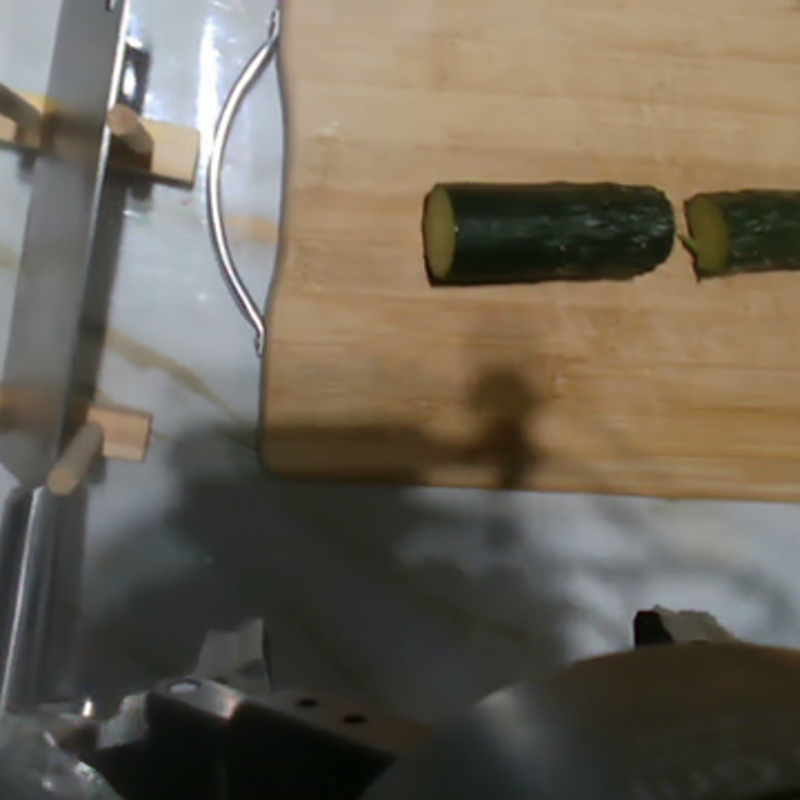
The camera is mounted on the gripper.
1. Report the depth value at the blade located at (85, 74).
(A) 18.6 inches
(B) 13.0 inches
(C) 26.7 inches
B
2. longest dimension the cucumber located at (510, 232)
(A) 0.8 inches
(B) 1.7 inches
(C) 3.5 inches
C
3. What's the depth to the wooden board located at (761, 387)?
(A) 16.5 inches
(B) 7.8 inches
A
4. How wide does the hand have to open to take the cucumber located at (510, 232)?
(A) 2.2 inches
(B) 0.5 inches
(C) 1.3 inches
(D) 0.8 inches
C
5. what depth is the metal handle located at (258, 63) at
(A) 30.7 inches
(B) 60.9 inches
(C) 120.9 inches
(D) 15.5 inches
D
